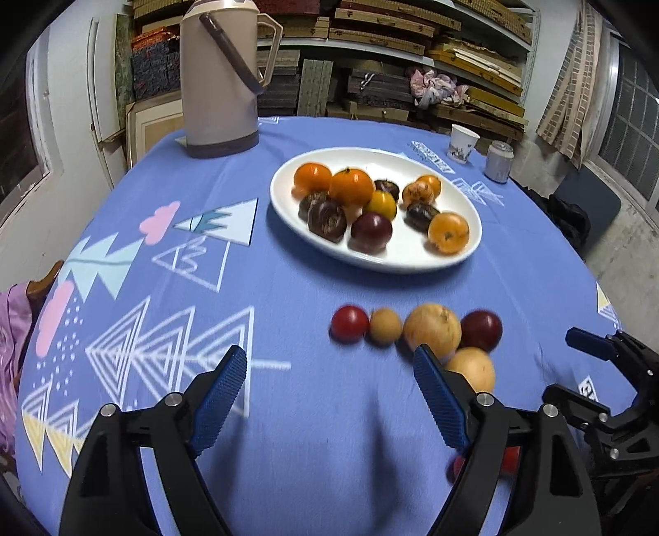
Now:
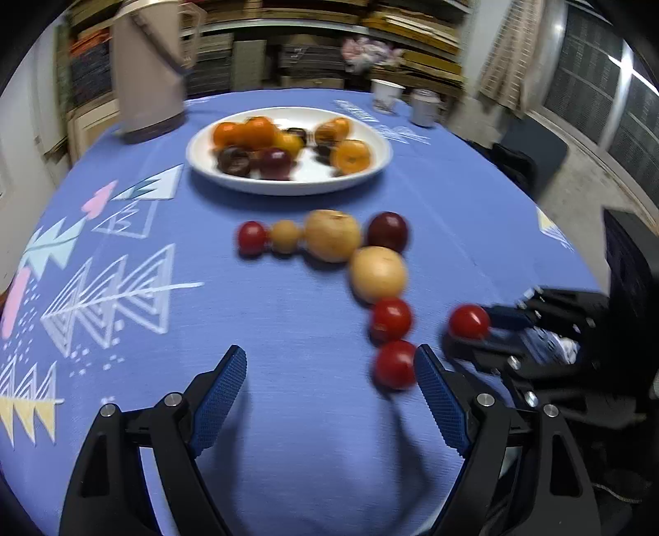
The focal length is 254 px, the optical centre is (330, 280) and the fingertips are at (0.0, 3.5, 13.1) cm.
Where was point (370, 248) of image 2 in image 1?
[466, 350]
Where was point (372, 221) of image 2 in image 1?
[467, 317]
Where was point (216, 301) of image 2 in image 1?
[307, 389]
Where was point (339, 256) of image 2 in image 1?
[438, 358]
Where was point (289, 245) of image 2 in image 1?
[390, 338]
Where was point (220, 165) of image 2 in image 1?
[309, 218]
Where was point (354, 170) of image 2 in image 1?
[450, 249]
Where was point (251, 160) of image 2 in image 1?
[342, 218]
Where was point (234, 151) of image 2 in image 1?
[327, 207]
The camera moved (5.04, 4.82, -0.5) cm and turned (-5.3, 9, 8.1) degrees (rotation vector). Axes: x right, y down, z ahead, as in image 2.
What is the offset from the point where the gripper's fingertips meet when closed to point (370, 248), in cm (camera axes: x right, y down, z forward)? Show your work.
Match in image 1: (466, 350)
Lens distortion: too large to triangulate
Depth by eye ≈ 18.3 cm
Right of the camera = (x - centre x) · depth / focal length = (370 - 330) · 18.3 / 254 = 2.9 cm
Down from the camera = (y - centre y) · depth / focal length = (248 - 280) · 18.3 / 254 = -2.3 cm
Offset = (right, down, depth) - fingertips = (2.9, -2.3, 18.3) - (0.0, 3.5, 13.1) = (2.9, -5.8, 5.2) cm
Between the fingers? no
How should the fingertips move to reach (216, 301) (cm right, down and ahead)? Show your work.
Match in image 1: (307, 389)
Lens distortion: too large to triangulate
Depth by eye ≈ 17.0 cm
Right of the camera ≈ -8.2 cm
Down from the camera ≈ 1.5 cm
Offset = (right, down, depth) - fingertips = (-8.2, 1.5, 17.0) - (0.0, 3.5, 13.1) = (-8.2, -2.0, 3.9) cm
Between the fingers? no
